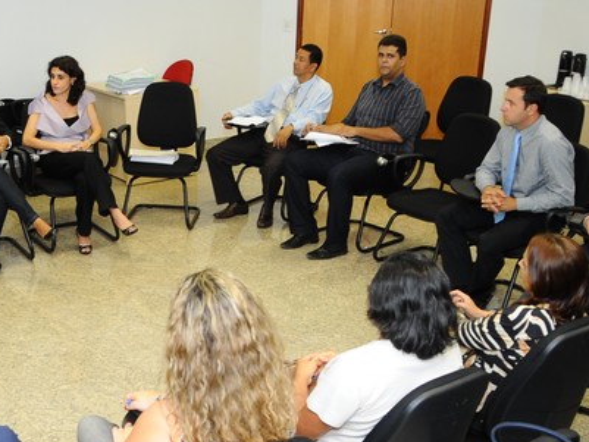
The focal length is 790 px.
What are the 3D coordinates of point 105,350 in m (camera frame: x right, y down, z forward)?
(-0.87, 0.59, 3.58)

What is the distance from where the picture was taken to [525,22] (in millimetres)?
6436

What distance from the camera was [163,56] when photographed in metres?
6.67

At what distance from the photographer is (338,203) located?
4.74 metres

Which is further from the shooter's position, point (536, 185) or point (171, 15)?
point (171, 15)

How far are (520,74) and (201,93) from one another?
8.93ft

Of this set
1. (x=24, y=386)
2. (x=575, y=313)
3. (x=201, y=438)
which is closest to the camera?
(x=201, y=438)

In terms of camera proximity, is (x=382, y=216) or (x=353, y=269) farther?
(x=382, y=216)

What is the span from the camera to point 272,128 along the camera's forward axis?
5469 mm

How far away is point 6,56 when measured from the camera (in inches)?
226

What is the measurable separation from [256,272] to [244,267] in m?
0.09

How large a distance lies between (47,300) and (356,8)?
4.08 m

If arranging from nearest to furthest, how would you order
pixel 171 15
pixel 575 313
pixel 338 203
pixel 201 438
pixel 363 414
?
pixel 201 438
pixel 363 414
pixel 575 313
pixel 338 203
pixel 171 15

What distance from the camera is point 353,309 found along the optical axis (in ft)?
13.5

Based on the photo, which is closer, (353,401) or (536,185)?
(353,401)

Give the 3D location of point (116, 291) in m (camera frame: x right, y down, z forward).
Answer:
(-0.95, 0.38, 4.18)

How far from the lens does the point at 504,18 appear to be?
6.46 meters

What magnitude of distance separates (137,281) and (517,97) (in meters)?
2.21

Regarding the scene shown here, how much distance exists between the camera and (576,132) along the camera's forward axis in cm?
483

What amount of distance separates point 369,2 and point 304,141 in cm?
221

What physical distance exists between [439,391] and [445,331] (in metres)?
0.26

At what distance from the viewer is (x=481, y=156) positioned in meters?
4.45

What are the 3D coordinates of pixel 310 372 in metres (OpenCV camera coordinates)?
(0.04, 0.43, 2.23)
